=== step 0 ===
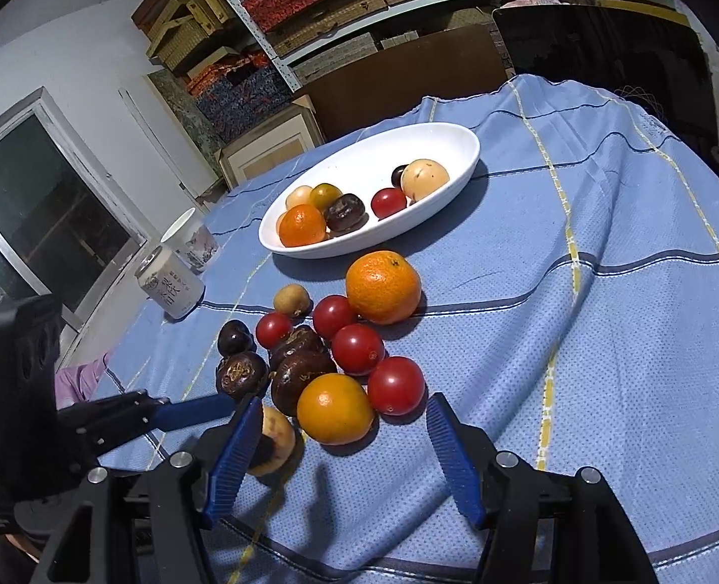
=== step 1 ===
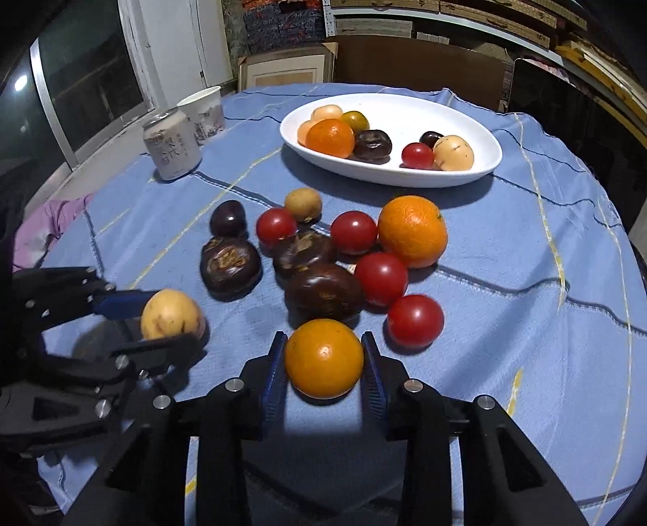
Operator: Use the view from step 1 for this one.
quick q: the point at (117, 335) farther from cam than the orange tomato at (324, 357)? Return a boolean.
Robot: true
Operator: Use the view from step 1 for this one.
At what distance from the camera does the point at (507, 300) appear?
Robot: 138 millimetres or so.
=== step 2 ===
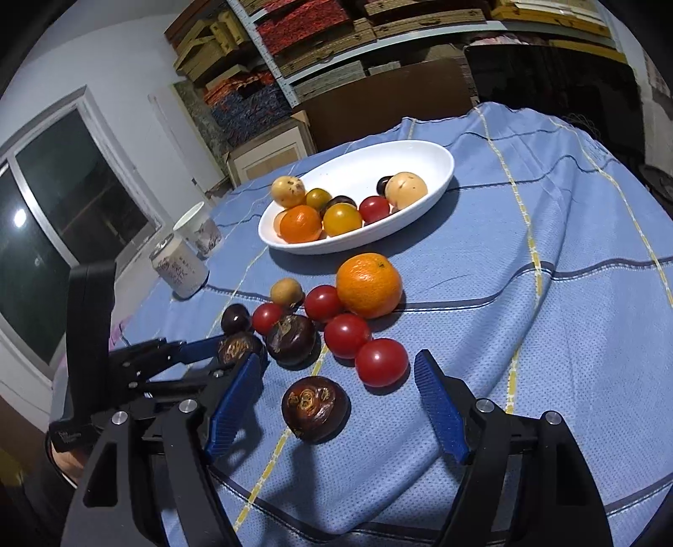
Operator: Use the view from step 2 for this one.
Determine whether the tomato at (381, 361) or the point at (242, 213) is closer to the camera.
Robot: The tomato at (381, 361) is closer to the camera.
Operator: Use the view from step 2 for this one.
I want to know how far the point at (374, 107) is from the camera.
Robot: I'd say 1024 millimetres.
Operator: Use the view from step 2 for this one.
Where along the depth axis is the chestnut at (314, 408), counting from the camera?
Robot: Depth: 137 millimetres.
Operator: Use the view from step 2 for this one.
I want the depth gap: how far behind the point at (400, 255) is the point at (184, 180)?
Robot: By about 1054 millimetres.
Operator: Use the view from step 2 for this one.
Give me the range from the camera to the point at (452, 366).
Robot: Looks like 137 millimetres.
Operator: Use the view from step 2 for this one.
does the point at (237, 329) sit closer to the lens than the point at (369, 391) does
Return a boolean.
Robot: false
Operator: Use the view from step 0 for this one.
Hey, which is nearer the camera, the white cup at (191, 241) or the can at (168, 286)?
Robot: The can is closer.
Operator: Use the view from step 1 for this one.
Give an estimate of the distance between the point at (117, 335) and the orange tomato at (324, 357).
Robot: Around 179 millimetres.
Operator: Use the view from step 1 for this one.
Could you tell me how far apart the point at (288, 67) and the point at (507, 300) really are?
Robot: It's about 1475 millimetres.
